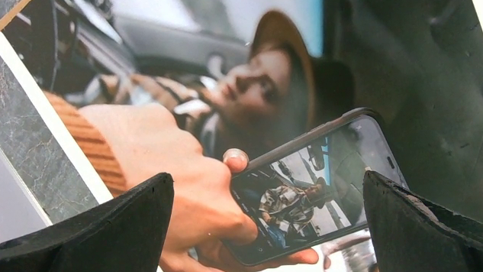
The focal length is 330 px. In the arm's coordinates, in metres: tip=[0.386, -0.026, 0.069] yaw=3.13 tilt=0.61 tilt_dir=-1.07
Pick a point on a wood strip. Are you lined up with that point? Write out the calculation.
Wood strip: at (3, 21)
Going straight down, the gripper lands at: (297, 137)
Error right in the picture ~ -0.216 m
Error up in the picture ~ 0.066 m
Picture right, in the arm's axes = (cos(yaw), sin(yaw)) = (cos(3.13), sin(3.13)) = (-1.000, 0.012)
Picture up, in the arm's axes = (-sin(yaw), cos(yaw)) = (-0.012, -1.000)
Move = error right * picture right + error up * picture up = -0.216 * (-1.000, 0.012) + 0.066 * (-0.012, -1.000) = (0.215, -0.069) m
New position = tip + move = (0.386, -0.026) + (0.215, -0.069) = (0.601, -0.095) m
Distance to move = sqrt(0.215**2 + (-0.069)**2) = 0.226 m
Lined up (within 0.02 m)? 0.226 >= 0.02, so no
